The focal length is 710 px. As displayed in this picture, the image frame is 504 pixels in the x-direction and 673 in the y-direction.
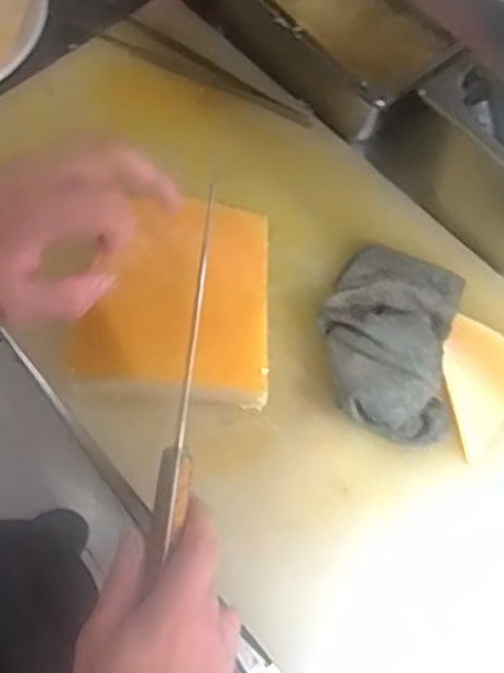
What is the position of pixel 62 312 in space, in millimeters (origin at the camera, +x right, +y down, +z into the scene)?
(-96, -13, 353)

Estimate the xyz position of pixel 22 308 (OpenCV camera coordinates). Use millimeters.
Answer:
(-115, -14, 349)

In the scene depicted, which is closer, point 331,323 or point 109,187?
point 109,187

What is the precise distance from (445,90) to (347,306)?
0.614ft

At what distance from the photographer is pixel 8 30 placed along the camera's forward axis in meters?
0.669

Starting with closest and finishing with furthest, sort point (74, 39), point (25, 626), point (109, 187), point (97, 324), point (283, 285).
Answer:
point (109, 187) < point (97, 324) < point (25, 626) < point (283, 285) < point (74, 39)

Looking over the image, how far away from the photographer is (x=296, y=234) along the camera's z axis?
0.614 m

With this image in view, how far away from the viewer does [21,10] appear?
66.4cm

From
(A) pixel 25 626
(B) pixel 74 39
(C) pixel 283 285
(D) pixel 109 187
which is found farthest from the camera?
(B) pixel 74 39

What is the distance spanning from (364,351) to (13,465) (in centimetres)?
108.3

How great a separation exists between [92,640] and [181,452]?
0.344ft

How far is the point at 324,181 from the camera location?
2.117ft

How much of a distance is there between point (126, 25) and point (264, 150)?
21.0 centimetres

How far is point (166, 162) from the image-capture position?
2.065ft

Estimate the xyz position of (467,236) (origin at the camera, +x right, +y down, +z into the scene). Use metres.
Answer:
(0.187, -0.089, 0.644)

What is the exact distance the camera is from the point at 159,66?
2.258 ft

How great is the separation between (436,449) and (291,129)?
0.319 meters

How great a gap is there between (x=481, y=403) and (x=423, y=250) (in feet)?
0.460

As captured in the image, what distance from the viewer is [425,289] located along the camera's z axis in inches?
23.41

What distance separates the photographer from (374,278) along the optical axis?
59.3 centimetres

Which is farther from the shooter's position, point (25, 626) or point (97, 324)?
point (25, 626)

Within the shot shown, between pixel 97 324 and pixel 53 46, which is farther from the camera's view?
pixel 53 46

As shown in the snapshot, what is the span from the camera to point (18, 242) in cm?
34.1
